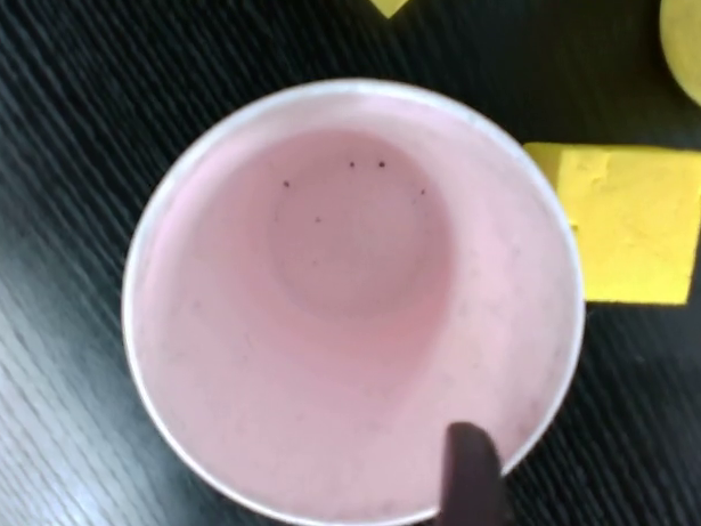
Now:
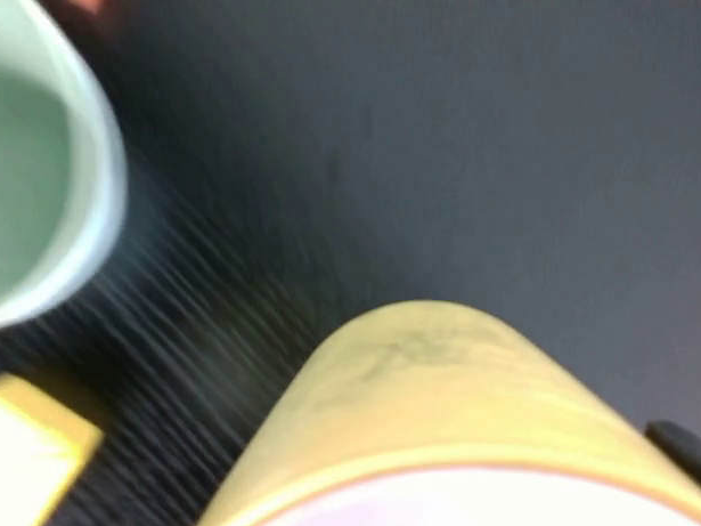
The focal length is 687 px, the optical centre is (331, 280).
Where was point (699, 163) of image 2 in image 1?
out of view
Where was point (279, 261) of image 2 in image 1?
out of view
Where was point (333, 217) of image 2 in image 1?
out of view
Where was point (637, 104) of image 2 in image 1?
out of view
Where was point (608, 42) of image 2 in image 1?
out of view
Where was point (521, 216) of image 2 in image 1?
out of view
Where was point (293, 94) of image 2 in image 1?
out of view
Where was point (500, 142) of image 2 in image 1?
out of view
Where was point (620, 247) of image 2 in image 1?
out of view
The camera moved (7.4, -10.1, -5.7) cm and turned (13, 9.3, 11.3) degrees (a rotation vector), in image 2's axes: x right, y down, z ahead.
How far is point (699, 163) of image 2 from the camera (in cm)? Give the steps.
In image 1: out of view, so can't triangulate
Depth ≈ 30.3 cm
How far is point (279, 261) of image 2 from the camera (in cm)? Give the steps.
In image 1: out of view, so can't triangulate
Depth ≈ 27.3 cm
